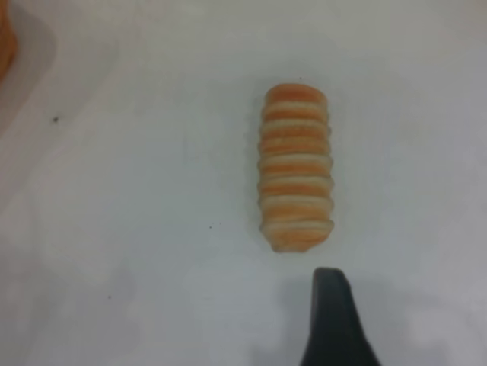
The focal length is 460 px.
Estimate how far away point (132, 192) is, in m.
0.418
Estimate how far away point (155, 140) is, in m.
0.428
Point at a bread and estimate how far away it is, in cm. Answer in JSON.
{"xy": [294, 164], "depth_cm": 37.6}
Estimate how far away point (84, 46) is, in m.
0.453
